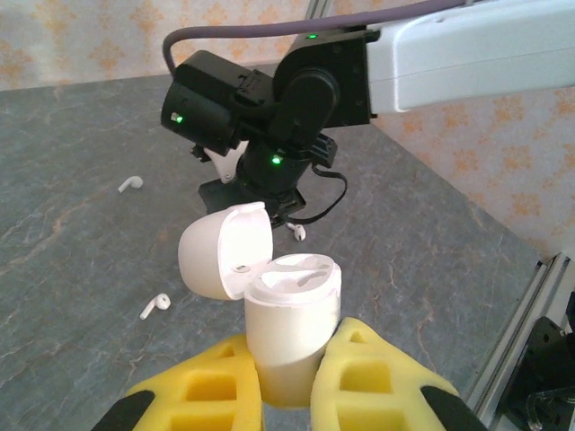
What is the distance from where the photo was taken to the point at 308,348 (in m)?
0.072

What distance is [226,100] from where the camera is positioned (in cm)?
26.8

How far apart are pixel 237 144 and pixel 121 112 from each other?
0.365 m

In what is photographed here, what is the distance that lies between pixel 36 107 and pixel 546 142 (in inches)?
33.05

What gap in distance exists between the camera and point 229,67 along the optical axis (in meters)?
0.276

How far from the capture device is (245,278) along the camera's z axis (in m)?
0.087

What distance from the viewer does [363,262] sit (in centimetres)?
49.6

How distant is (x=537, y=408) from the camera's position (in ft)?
1.340

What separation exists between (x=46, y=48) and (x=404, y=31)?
55.4 centimetres

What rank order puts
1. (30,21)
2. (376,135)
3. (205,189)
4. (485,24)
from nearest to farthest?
(485,24) → (205,189) → (30,21) → (376,135)

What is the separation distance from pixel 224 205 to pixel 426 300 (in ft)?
1.032

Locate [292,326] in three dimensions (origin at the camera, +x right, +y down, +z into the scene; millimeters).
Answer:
(2, 22, 71)

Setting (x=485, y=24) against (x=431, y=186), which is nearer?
(x=485, y=24)

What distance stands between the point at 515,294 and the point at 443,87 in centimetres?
46.5

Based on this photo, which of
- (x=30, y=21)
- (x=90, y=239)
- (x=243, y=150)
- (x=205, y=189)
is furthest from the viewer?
(x=30, y=21)

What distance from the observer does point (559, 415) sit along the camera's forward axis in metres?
0.410

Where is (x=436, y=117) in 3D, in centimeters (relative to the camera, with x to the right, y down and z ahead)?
(32.5, -21.1, 74.6)

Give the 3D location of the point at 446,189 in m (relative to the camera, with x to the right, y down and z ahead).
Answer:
(0.324, -0.053, 0.699)

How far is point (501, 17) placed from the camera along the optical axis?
0.646 feet

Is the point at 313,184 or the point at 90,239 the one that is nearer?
the point at 90,239

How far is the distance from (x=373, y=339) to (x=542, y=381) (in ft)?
1.640

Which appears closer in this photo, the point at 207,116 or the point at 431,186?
the point at 207,116

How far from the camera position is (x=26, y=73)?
531 millimetres
